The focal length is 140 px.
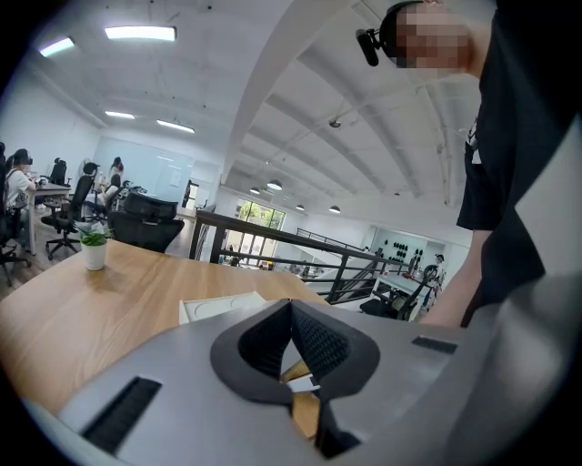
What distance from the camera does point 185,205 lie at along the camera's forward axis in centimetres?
417.9

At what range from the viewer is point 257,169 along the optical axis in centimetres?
614.9

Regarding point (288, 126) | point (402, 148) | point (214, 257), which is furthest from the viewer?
point (288, 126)

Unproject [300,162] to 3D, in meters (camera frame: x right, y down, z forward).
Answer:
(0.343, -2.671, 4.838)

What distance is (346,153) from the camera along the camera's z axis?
3.679 metres

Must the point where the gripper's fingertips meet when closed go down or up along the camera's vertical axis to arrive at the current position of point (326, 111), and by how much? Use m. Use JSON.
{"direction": "up", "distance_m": 2.837}

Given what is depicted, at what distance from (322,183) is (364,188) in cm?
189.6

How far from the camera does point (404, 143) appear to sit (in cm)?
239.4

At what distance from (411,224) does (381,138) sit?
375.0cm

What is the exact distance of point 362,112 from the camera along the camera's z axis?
1.946m

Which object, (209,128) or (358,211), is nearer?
(209,128)

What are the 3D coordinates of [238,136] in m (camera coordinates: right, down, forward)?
(-0.822, -1.515, 1.802)

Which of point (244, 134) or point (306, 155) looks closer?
point (244, 134)

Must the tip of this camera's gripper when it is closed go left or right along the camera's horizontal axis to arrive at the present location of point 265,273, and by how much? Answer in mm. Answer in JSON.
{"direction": "left", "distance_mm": 177}

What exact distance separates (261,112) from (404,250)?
7.240 metres

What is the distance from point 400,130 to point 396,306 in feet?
11.287

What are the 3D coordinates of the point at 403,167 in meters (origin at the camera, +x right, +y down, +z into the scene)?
(3.208, -1.873, 3.076)

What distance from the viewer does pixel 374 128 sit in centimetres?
220.3

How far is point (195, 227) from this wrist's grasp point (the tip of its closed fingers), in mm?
917

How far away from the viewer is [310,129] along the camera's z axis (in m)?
3.007

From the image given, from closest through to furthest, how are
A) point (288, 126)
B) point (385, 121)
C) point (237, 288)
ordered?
point (237, 288)
point (385, 121)
point (288, 126)

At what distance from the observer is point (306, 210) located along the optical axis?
6.560 metres

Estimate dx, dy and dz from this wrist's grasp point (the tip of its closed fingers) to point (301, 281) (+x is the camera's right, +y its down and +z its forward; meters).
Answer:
(0.060, 0.276, 0.788)

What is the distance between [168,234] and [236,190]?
571.7 centimetres

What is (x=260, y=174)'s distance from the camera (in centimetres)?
622.6

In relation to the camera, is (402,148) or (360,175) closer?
(402,148)

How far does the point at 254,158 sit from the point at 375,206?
5561mm
